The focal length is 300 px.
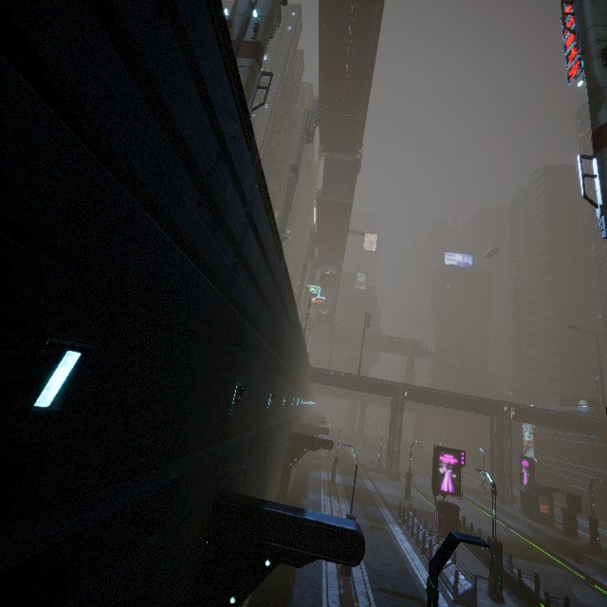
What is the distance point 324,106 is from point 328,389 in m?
60.1

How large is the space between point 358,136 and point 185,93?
139 feet

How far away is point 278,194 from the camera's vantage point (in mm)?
48844

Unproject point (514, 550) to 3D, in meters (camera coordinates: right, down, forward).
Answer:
(17.68, 20.69, 25.42)

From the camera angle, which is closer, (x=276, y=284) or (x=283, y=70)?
(x=276, y=284)

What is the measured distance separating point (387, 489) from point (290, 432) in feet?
55.5

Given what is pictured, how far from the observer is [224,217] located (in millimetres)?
5324

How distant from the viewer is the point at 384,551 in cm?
1791

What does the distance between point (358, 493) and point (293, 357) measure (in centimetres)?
1917

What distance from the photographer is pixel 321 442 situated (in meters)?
23.9

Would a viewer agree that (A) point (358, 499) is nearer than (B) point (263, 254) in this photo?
No

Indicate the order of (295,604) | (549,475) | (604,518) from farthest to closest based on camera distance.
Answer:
(549,475), (604,518), (295,604)

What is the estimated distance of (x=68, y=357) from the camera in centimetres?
265

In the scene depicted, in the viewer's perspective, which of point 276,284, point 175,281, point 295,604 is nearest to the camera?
point 175,281

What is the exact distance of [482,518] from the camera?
1314 inches

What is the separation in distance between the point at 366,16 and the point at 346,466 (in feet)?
167

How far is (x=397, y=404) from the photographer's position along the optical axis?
135 ft

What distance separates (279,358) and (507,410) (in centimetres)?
4028

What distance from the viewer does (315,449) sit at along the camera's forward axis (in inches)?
942

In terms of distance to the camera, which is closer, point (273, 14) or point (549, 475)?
point (273, 14)

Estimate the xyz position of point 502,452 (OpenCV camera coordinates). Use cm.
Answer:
(2527, 1900, 3859)

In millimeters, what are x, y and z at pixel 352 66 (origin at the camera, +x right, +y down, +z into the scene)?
(5027, -24353, 31234)

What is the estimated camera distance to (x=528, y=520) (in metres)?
31.9
